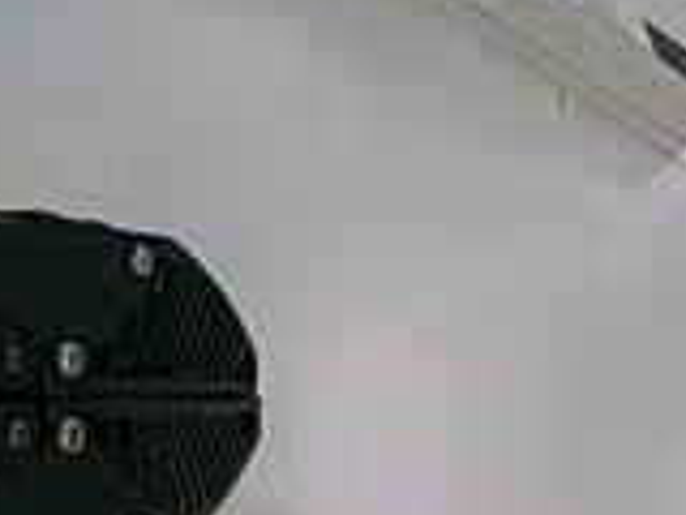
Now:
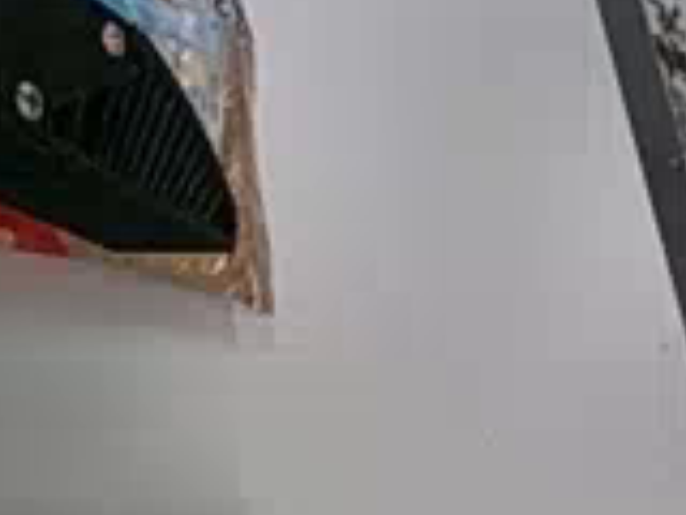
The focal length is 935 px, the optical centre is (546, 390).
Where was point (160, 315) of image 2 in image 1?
out of view
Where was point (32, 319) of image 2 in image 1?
out of view
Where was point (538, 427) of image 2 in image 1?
out of view
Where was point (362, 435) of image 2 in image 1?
out of view
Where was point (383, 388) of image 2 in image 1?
out of view
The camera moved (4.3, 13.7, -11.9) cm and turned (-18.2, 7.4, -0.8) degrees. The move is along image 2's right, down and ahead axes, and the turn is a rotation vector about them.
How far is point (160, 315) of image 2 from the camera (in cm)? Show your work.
Match in image 1: out of view, so can't triangulate
Estimated depth ≈ 31.3 cm
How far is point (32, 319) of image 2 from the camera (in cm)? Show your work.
Match in image 1: out of view, so can't triangulate
Estimated depth ≈ 27.8 cm
